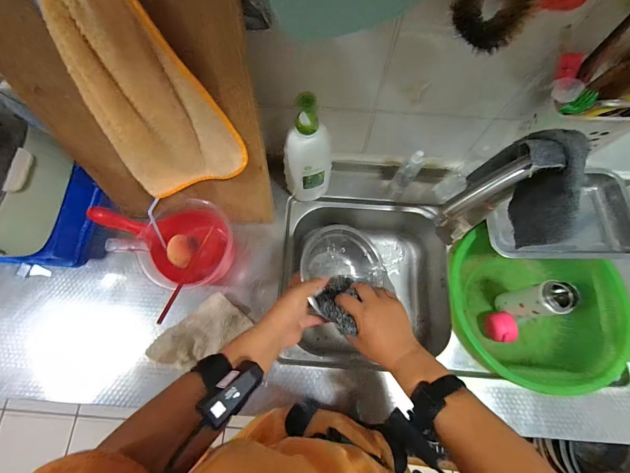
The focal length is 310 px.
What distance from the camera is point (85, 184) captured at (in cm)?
64.0

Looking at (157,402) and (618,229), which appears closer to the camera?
(157,402)

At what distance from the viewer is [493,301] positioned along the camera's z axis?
0.75m

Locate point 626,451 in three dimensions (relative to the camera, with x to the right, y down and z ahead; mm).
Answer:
(908, 625, 897)

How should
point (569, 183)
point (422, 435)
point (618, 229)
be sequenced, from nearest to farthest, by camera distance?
point (569, 183) < point (422, 435) < point (618, 229)

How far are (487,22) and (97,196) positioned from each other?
766 millimetres

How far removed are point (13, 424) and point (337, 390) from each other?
1.60 meters

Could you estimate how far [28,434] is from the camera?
1.36m

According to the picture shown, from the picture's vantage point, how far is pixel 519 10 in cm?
31.1

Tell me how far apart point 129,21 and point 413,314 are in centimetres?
78.8

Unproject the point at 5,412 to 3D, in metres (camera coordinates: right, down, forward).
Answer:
(-1.307, 0.745, 1.303)

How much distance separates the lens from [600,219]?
0.66 meters

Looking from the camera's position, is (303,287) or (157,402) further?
(303,287)

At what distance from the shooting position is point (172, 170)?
50.5 centimetres

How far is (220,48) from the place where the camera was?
0.36 meters

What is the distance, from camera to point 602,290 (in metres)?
0.65

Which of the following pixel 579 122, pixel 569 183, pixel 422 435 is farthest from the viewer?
pixel 579 122

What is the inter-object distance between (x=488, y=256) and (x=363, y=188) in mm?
365

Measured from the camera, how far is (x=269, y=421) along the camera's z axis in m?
0.47

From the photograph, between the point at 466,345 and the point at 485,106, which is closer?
the point at 485,106

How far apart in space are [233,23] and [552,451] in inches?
53.09

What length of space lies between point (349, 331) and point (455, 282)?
34.2 cm

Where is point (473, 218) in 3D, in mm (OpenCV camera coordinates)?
(321, -36, 619)
